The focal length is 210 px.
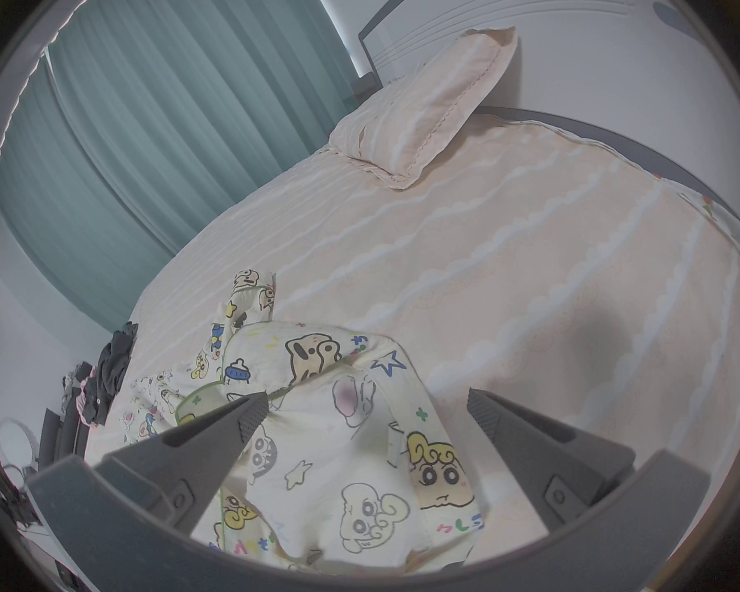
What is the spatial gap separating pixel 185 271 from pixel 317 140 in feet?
3.71

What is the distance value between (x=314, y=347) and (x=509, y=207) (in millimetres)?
243

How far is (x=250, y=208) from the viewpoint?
695 millimetres

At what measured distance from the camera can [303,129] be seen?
3.552ft

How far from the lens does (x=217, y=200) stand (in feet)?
3.77

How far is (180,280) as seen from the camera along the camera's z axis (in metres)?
0.59

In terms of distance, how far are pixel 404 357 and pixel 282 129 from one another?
4.871ft

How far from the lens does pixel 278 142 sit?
1.07m

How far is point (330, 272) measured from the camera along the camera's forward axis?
0.821ft

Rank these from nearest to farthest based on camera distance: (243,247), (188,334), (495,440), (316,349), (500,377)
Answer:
1. (495,440)
2. (500,377)
3. (316,349)
4. (188,334)
5. (243,247)

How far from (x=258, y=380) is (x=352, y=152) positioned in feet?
1.81

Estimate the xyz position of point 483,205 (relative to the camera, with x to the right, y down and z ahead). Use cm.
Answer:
(13.4, -10.6, 22.1)

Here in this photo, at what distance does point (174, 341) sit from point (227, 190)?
1246 millimetres

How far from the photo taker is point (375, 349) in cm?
15.7

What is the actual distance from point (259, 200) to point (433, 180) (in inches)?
27.54

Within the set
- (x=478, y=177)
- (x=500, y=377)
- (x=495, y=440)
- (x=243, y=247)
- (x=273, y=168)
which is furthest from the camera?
(x=273, y=168)

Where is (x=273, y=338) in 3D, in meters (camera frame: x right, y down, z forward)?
(-0.072, 0.032, 0.149)

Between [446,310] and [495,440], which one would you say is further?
[446,310]

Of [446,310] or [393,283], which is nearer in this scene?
[446,310]

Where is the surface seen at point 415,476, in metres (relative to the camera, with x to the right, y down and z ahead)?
(0.024, 0.092, 0.088)

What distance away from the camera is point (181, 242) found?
120.3 cm

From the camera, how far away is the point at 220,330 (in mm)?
257
